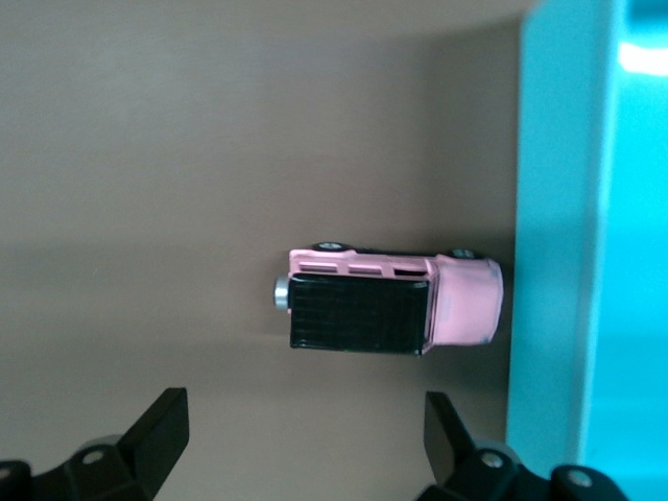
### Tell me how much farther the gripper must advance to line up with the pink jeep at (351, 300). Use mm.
40 millimetres.

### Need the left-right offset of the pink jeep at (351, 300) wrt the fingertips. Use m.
I'd say 0.018 metres to the right.

